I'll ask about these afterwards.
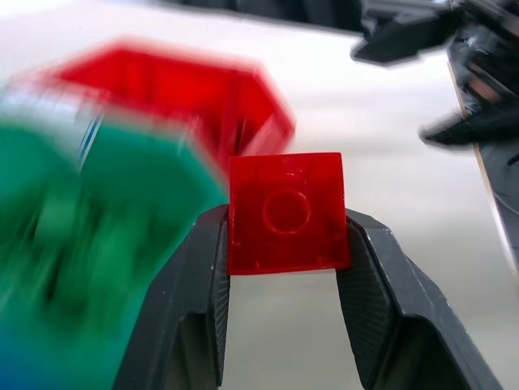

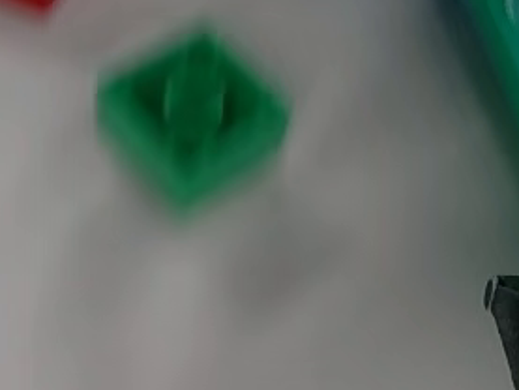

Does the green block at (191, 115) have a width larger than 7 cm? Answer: no
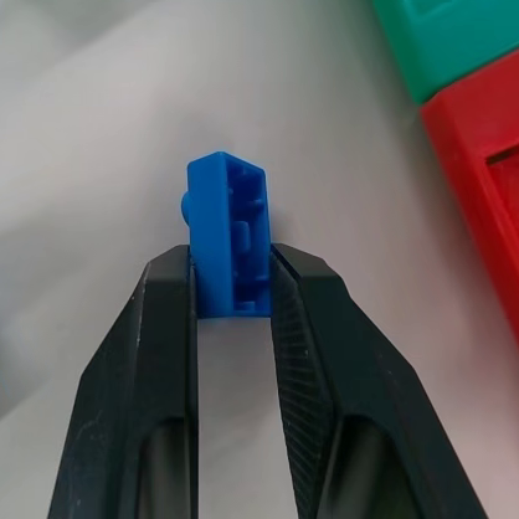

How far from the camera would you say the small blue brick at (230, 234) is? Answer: 9.5 cm
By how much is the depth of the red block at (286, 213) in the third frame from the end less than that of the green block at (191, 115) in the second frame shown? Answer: 9.6 cm
